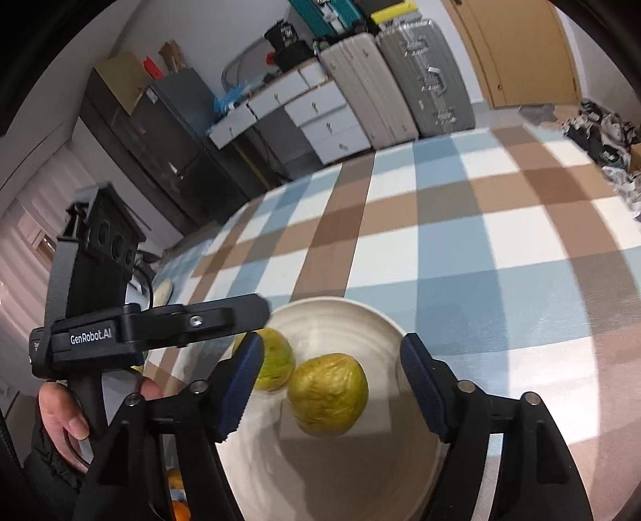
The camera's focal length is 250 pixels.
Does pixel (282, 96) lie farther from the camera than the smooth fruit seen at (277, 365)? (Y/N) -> Y
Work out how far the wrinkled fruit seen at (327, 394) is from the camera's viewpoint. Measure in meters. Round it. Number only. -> 0.12
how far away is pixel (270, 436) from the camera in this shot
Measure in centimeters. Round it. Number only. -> 16
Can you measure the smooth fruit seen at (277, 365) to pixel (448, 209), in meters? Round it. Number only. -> 0.21
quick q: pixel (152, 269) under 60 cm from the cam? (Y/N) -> N
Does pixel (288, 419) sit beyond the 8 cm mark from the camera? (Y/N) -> Y
